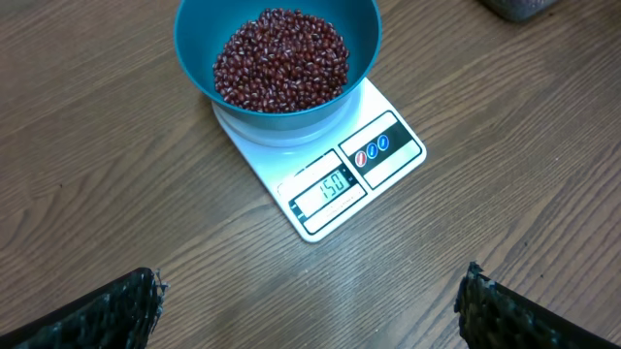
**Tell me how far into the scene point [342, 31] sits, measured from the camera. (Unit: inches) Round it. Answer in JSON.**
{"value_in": 12}

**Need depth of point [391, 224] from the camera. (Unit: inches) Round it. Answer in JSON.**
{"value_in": 12}

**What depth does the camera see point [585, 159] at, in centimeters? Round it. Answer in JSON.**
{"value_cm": 33}

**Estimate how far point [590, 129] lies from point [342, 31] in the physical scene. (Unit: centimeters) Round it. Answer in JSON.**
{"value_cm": 29}

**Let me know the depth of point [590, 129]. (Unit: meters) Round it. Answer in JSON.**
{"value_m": 0.34}

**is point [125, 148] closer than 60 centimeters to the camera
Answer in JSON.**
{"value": true}

